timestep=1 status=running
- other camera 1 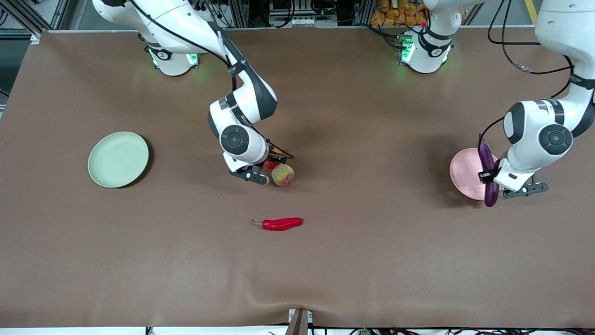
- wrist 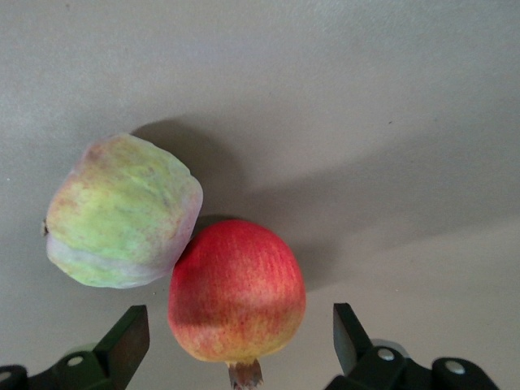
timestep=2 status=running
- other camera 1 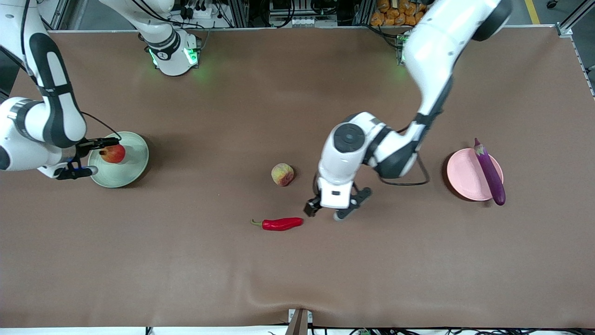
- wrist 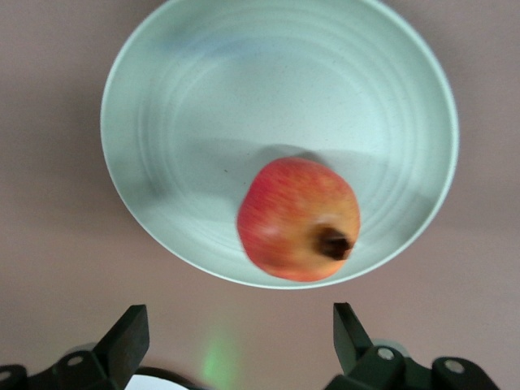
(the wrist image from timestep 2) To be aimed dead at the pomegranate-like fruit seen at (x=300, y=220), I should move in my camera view up.
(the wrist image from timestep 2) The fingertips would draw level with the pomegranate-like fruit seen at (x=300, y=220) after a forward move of 1.6 cm.
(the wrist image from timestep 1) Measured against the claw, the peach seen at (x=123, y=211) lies left.
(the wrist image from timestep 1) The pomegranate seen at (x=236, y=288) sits 2.2 cm from the gripper's fingertips.
